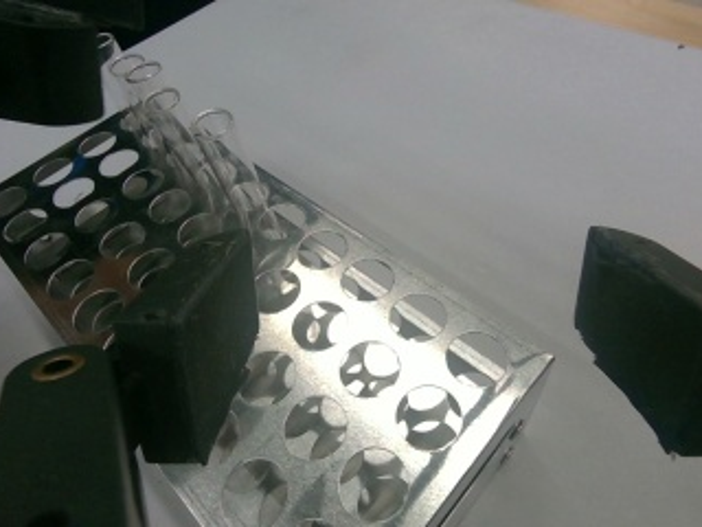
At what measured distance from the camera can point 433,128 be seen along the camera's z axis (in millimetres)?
320

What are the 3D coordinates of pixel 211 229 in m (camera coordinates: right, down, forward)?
(-0.055, -0.013, 0.193)

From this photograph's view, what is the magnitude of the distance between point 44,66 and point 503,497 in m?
0.198

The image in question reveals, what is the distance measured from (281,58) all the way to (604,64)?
0.252 meters

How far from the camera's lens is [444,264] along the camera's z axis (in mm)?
253

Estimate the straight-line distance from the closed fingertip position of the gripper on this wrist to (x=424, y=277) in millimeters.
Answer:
53

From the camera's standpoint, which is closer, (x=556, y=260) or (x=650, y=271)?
(x=650, y=271)

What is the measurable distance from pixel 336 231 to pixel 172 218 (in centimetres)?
7.0

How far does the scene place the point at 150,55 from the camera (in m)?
0.437

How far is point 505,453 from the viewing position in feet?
0.594

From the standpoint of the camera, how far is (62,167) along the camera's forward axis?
0.233 m

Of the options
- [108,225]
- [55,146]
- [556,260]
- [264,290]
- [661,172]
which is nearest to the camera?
[264,290]

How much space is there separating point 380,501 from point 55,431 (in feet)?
0.290

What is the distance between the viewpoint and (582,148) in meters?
0.286

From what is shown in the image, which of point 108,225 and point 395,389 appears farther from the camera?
point 108,225

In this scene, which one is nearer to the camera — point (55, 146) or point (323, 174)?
point (323, 174)

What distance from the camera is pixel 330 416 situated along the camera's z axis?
5.49 inches

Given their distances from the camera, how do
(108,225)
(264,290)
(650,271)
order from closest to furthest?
(650,271), (264,290), (108,225)

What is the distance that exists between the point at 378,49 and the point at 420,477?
0.351 metres

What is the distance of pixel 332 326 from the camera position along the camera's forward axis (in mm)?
157

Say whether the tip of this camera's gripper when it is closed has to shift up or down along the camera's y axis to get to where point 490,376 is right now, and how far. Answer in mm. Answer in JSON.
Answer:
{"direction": "down", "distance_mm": 25}

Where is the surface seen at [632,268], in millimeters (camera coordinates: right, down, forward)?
(51, 1, 82)

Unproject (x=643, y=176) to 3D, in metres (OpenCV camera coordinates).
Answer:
(0.170, -0.050, 0.265)

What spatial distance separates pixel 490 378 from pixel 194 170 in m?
0.156

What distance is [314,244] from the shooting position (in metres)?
0.180

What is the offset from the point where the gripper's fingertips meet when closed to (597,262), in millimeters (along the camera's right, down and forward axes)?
(32, -9, -22)

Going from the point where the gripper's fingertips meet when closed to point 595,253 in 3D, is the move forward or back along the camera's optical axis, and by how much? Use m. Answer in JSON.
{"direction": "back", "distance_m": 0.021}
